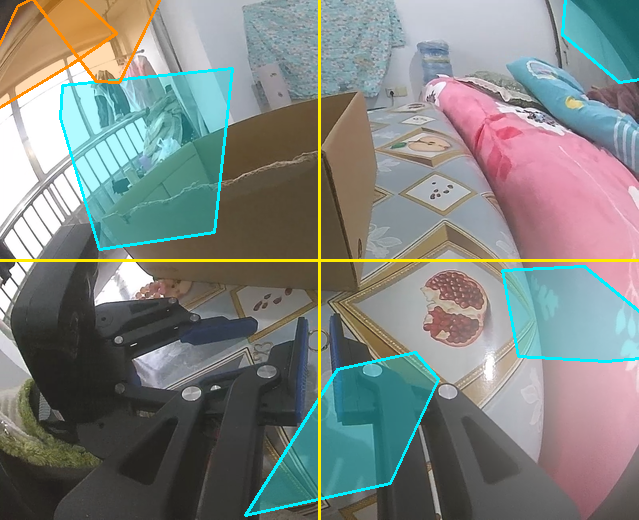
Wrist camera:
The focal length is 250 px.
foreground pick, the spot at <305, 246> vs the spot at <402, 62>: the spot at <305, 246>
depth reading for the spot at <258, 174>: 0.122m
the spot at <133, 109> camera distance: 1.574m
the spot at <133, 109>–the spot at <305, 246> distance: 2.772m
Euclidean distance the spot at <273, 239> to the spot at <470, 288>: 0.143m
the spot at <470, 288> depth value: 0.151m
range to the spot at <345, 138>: 0.141m
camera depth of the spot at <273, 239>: 0.160m
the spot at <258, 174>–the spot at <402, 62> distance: 2.087m
